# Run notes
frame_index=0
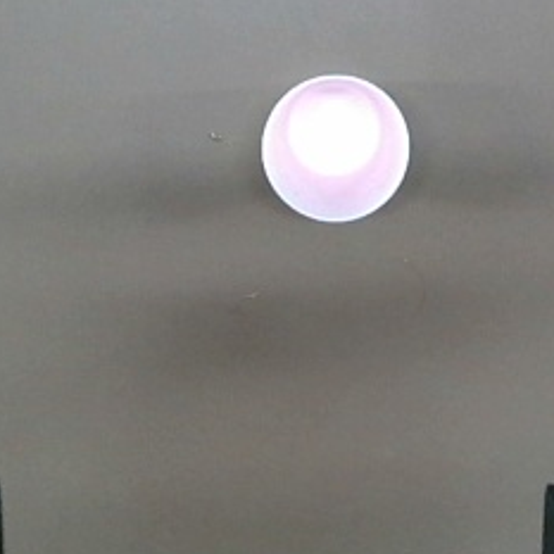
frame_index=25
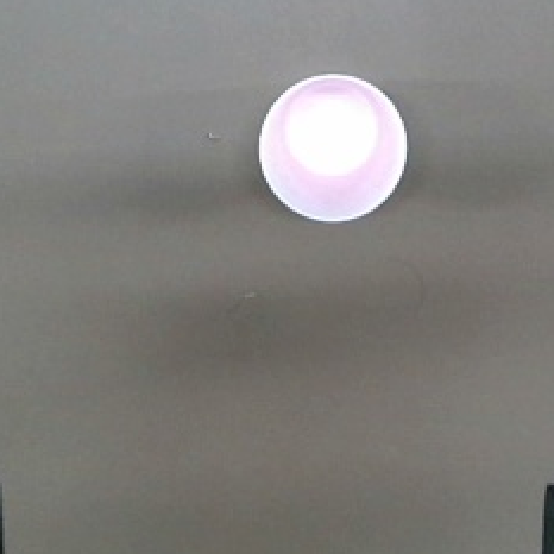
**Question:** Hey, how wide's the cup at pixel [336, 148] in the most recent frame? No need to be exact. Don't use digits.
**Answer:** Eight centimetres.

